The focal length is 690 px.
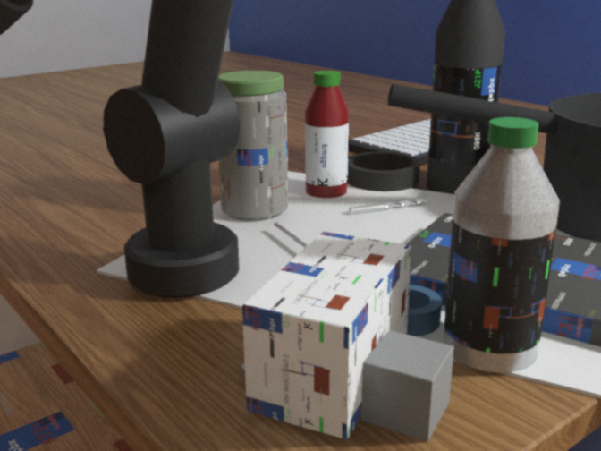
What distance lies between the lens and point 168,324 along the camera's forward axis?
1.800 ft

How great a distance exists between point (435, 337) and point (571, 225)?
0.851 feet

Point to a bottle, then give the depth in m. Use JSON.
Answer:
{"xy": [326, 138], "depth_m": 0.789}

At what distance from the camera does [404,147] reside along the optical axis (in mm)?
968

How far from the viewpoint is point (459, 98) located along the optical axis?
0.695 m

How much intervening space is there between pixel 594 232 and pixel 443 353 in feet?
1.078

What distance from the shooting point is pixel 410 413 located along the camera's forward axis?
1.364ft

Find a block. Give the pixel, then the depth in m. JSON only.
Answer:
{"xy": [406, 384], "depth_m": 0.410}

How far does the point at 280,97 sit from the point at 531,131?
32.9 centimetres

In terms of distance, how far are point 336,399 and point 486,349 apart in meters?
0.127

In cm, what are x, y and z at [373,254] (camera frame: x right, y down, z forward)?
(5.0, 2.0, 47.7)

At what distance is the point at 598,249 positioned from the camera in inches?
24.48

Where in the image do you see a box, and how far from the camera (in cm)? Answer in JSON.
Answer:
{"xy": [323, 329], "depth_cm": 39.3}

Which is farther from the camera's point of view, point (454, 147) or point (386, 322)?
point (454, 147)

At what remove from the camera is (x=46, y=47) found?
1.713 meters

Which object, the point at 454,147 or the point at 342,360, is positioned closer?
the point at 342,360

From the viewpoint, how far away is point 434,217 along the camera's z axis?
753 millimetres

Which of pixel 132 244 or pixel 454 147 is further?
pixel 454 147

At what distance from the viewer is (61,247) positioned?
2.277ft

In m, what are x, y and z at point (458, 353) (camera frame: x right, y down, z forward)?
(0.111, 0.090, 0.490)
